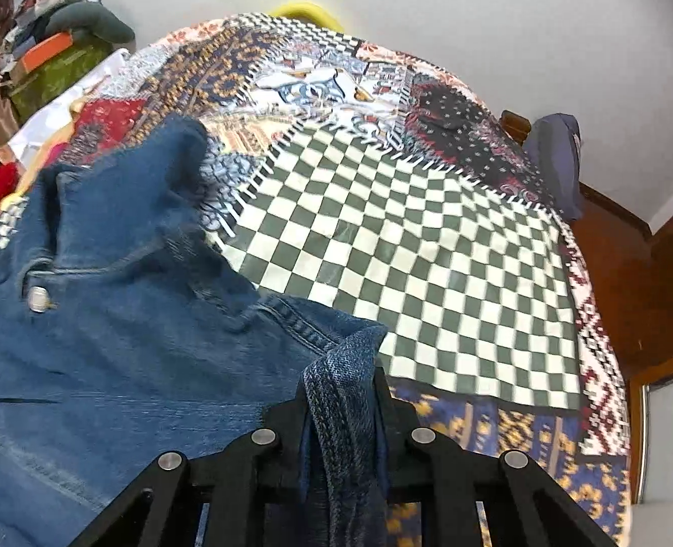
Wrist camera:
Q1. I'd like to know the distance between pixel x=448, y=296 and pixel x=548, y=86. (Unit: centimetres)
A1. 129.4

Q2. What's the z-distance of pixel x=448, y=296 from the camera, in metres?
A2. 0.200

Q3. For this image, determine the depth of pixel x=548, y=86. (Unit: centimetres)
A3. 86.5

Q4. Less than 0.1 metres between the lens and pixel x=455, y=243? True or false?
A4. false

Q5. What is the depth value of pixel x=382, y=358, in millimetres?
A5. 176

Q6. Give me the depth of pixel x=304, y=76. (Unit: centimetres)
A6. 34.8

